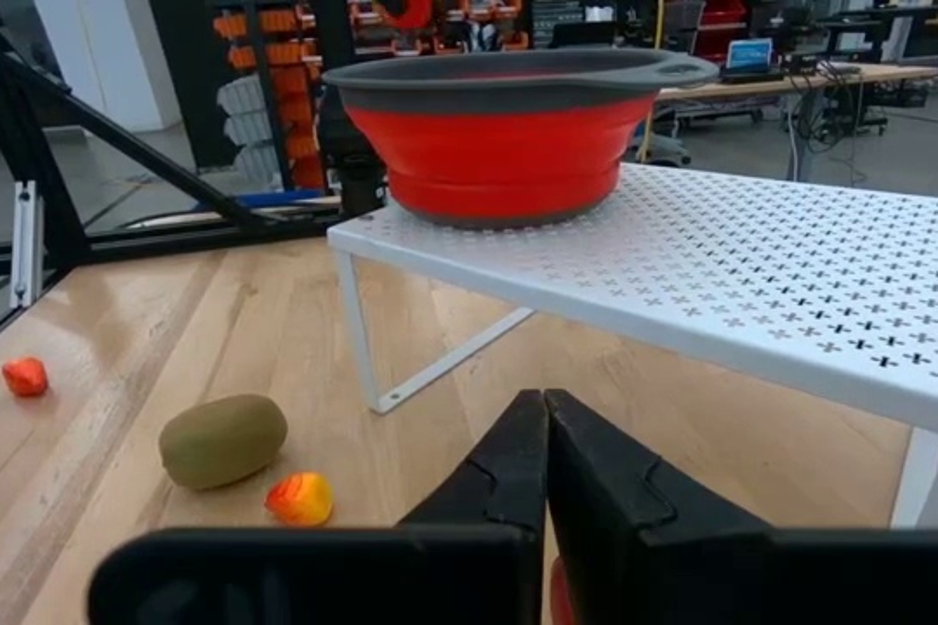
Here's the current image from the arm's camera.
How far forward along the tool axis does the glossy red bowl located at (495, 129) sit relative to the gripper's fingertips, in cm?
That'd be 16.5 centimeters.
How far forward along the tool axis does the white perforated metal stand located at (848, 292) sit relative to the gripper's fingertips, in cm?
That'd be 11.4 centimeters.
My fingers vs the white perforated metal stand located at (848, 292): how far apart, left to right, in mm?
For the white perforated metal stand located at (848, 292): 132 millimeters right.
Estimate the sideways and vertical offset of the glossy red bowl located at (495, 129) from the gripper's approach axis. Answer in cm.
To center the glossy red bowl located at (495, 129) on the tool axis, the gripper moves 0.6 centimeters left and 4.6 centimeters up.
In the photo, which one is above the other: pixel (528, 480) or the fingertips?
In the photo, the fingertips are above pixel (528, 480).
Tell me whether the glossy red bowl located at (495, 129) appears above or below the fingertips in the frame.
The glossy red bowl located at (495, 129) appears above the fingertips in the frame.
